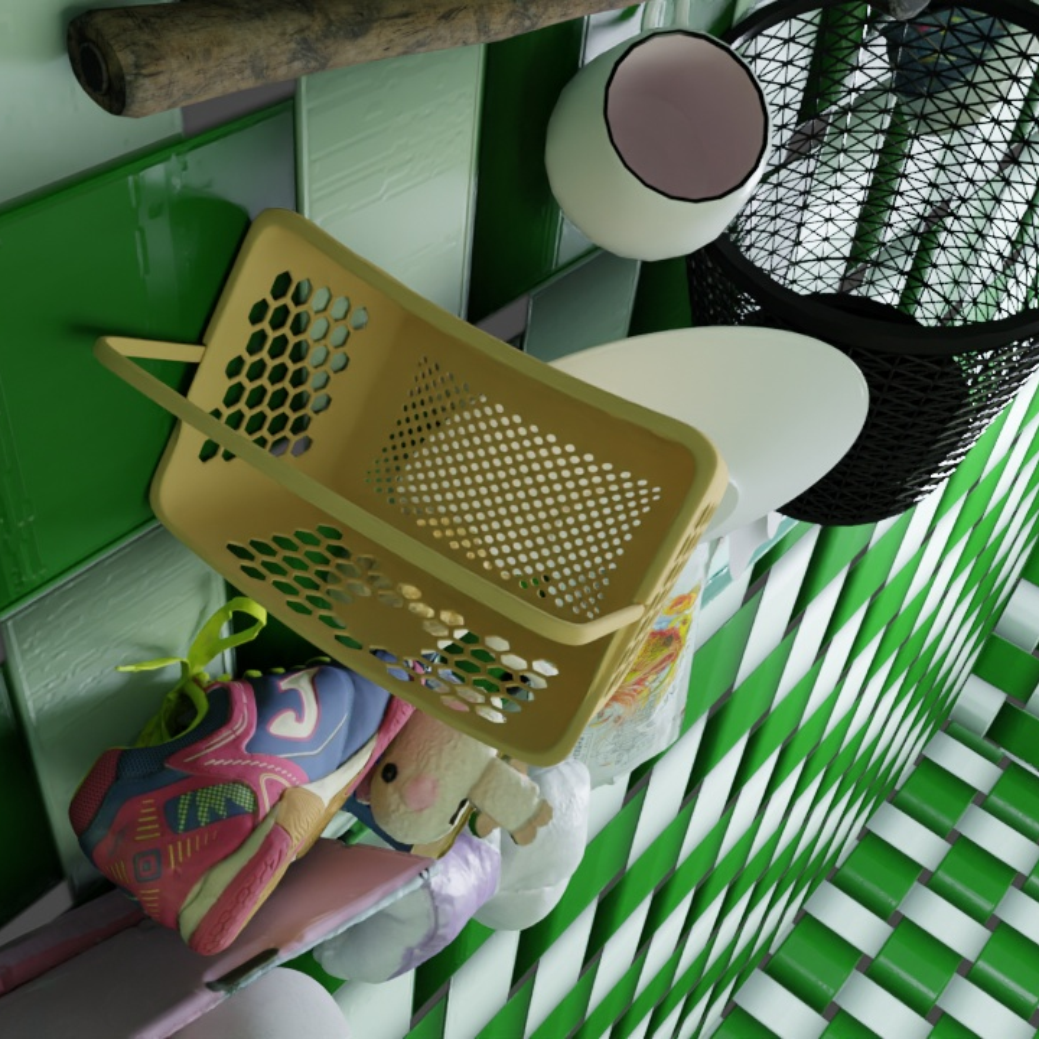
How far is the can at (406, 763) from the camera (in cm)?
74.3
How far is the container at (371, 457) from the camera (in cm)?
45.1
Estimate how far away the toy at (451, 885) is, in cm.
86.0
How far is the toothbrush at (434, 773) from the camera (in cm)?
80.9
